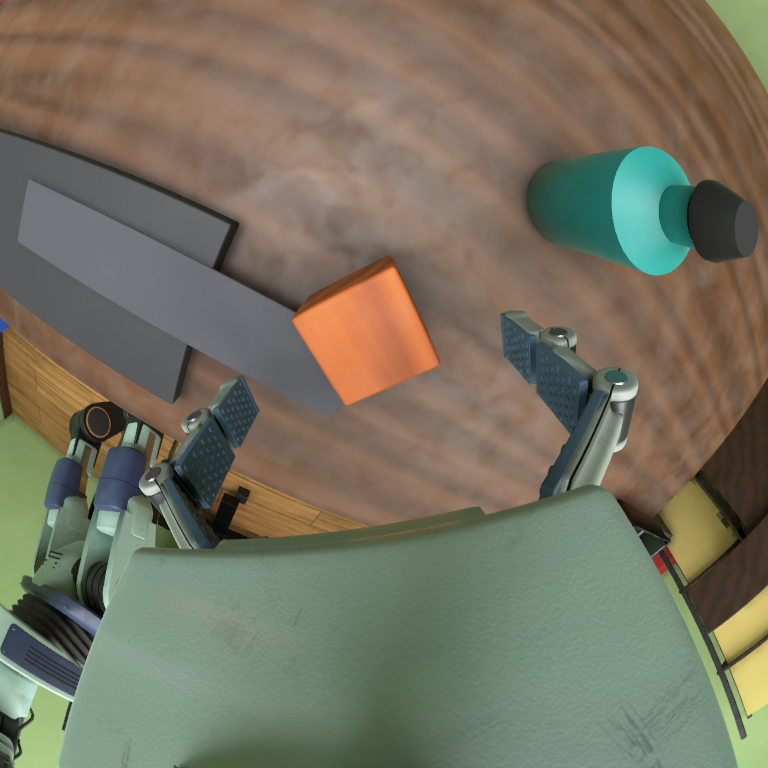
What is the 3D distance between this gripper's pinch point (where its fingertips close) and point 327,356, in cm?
2.5

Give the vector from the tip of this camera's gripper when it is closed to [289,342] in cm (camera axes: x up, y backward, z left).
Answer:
(1.6, -3.3, 5.3)

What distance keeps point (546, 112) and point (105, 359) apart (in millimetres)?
373

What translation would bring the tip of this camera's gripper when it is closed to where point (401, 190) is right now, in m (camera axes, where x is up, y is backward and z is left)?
(0.106, -0.007, -0.017)

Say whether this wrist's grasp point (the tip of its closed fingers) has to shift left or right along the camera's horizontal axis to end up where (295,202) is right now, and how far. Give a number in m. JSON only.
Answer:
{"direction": "left", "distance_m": 0.048}

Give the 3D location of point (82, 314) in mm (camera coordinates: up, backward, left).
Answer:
(56, -186, 242)

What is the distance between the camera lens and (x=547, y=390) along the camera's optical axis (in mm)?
121

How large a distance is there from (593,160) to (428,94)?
10.6 cm

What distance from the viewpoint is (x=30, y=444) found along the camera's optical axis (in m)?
1.13

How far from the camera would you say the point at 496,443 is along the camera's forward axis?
0.27 metres

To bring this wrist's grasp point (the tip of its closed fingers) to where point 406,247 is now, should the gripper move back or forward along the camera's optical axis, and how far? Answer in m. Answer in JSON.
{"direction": "forward", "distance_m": 0.025}

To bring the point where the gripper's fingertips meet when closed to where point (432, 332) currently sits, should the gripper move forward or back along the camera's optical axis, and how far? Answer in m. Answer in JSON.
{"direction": "forward", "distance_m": 0.053}

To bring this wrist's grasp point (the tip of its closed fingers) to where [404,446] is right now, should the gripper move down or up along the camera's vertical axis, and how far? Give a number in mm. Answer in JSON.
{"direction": "down", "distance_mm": 61}

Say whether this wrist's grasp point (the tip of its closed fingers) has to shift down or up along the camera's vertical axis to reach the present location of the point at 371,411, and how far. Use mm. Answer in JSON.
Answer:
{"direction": "down", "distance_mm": 31}

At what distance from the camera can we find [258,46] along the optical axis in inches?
4.77

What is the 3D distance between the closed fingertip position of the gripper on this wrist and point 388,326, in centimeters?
2.1

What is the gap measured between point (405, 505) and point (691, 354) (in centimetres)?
33.2

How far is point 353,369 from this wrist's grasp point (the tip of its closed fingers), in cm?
1.4

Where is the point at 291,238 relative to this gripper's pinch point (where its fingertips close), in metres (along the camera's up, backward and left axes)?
(0.081, -0.019, 0.051)

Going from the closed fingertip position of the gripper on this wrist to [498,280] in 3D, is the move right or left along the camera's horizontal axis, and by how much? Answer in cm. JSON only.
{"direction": "right", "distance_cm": 8.3}
